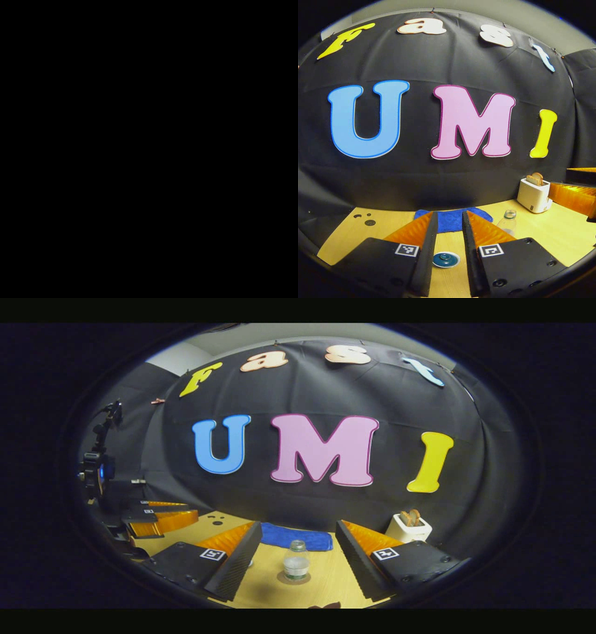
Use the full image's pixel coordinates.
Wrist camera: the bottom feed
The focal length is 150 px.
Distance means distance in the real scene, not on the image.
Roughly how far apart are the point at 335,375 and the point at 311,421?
0.900ft

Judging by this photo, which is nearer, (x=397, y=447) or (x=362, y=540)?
(x=362, y=540)

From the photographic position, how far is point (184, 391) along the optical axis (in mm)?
607

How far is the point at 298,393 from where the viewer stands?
1.777 ft

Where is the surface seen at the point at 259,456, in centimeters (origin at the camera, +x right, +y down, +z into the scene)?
(-15.1, -11.8, 63.6)

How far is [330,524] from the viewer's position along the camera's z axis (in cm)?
65.5

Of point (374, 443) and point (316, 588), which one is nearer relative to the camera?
point (316, 588)

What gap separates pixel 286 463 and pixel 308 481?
0.12 meters

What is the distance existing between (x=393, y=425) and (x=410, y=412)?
0.418 ft

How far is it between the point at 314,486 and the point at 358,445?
256mm

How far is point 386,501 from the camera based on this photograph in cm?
57.4

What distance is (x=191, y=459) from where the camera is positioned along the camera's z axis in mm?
689

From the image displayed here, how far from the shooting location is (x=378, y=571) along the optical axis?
6.1 cm

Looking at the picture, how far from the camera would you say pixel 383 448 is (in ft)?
1.73

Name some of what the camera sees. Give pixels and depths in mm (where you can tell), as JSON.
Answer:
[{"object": "toaster", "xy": [410, 530], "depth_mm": 448}, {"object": "blue cloth", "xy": [279, 536], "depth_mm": 624}, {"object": "round coaster", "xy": [282, 577]}]

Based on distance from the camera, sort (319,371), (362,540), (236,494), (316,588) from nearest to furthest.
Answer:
(362,540)
(316,588)
(319,371)
(236,494)

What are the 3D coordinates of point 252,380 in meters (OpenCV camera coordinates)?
(-0.201, -0.540, 0.569)

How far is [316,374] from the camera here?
50.6 centimetres
